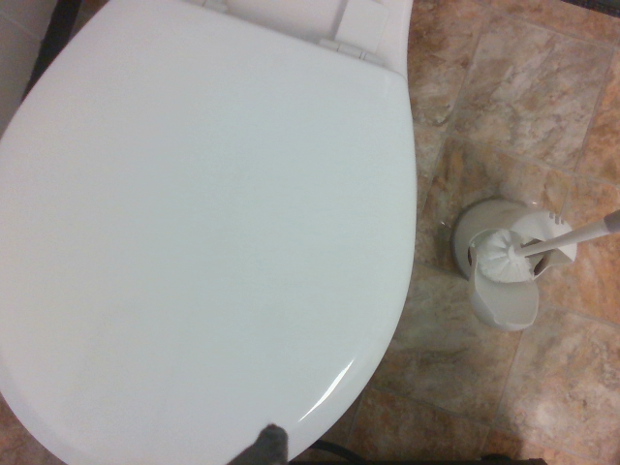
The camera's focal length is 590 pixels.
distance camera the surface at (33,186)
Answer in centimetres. 46.3
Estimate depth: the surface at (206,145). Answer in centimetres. 46.4
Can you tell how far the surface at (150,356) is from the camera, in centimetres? 44.8
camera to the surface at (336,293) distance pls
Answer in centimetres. 44.9
